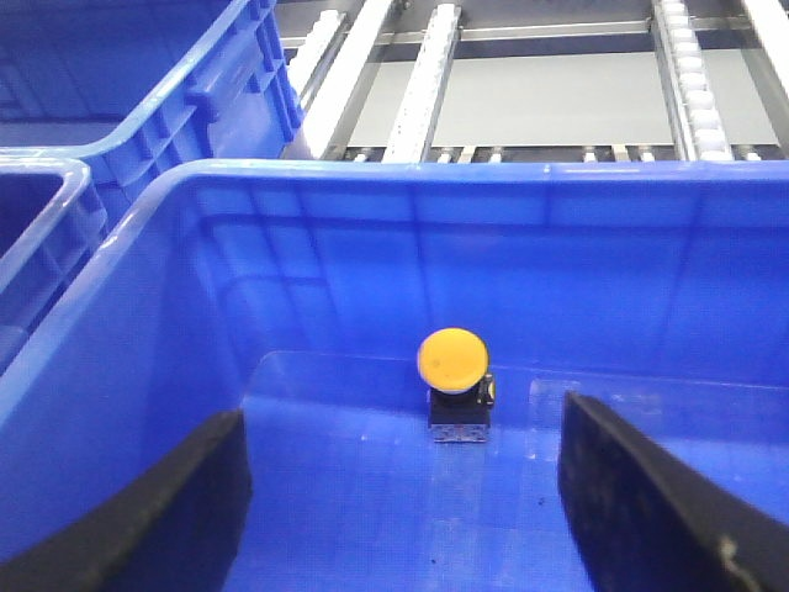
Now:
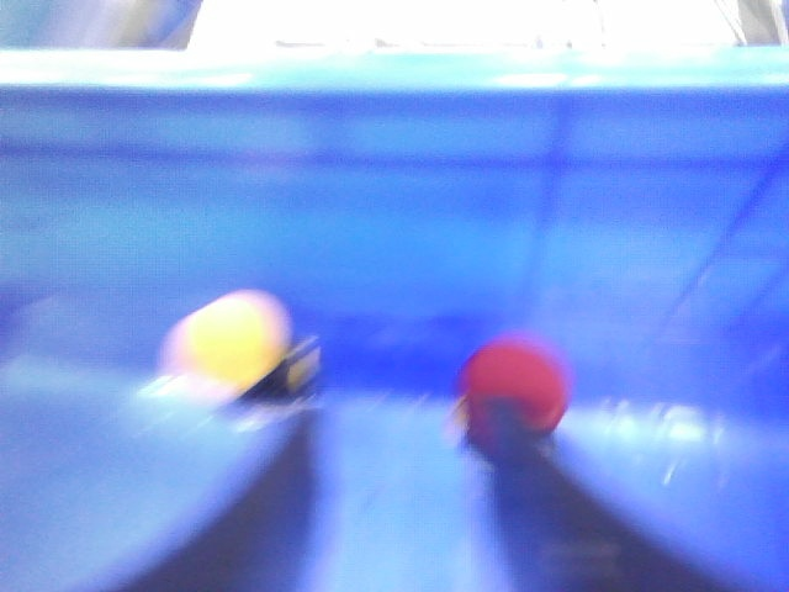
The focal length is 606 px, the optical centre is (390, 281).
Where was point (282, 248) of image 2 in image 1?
[473, 303]
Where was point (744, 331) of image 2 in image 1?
out of view
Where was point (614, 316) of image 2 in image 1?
[731, 367]
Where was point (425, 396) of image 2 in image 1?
hidden
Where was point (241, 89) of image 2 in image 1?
[488, 179]
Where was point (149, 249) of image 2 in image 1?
[370, 305]
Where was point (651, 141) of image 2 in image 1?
[761, 212]
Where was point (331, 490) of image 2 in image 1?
on the gripper
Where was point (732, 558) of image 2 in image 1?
out of view
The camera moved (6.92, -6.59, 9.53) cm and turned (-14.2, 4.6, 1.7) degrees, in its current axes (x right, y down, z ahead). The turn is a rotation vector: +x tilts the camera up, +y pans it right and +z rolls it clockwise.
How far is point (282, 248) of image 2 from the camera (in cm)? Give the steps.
Same point in image 1: (473, 303)
Lens distortion: small
Without the rotation = (473, 303) rotated by (14.2, -4.6, -1.7) degrees = (423, 149)
Parallax in x = 423 − 282 = 141 px
Pixels from centre = 423 − 390 = 33 px
Depth = (focal length × move right − pixels from centre × move ahead) / parallax = (606 × 6.92 − 33 × 9.53) / 141 = (4193.52 − 314.49) / 141 = 3879.03 / 141 = 27.5 cm
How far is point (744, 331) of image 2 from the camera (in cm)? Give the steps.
Same point in image 1: out of view, so can't triangulate
Depth by eye ≈ 29.4 cm
